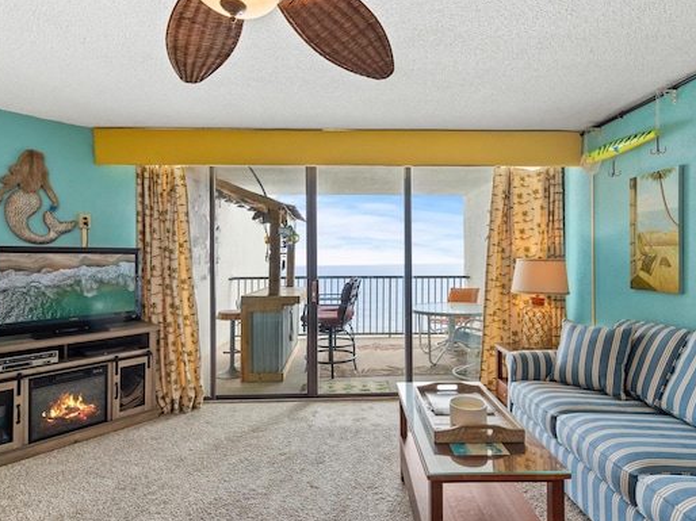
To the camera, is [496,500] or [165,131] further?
[165,131]

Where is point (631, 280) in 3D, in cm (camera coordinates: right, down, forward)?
(211, 15, 317)

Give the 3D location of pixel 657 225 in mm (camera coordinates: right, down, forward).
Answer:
(2094, -241, 2878)

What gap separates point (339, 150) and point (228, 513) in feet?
9.09

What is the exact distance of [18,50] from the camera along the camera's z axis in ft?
7.56

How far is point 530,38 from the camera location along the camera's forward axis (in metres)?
2.16

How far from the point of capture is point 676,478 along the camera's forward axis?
1639mm

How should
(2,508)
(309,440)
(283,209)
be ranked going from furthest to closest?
(283,209) > (309,440) > (2,508)

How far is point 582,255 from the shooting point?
3819mm

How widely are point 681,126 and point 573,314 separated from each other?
74.7 inches

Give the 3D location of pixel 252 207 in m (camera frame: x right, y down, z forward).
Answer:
(-1.01, -0.56, 4.54)

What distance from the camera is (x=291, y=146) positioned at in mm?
3733

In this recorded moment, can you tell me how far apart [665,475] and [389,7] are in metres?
2.26

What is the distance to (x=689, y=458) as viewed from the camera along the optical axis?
1.77m

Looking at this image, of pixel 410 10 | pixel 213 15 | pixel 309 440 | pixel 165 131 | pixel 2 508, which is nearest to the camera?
pixel 213 15

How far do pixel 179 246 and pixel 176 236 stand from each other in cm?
10

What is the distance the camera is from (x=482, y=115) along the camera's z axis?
3.38m

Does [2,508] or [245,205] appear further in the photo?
[245,205]

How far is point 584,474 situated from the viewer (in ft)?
6.99

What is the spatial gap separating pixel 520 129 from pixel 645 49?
148 centimetres

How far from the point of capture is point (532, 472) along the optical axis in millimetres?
1574

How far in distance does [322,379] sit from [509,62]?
11.1ft

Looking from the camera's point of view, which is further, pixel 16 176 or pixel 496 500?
pixel 16 176
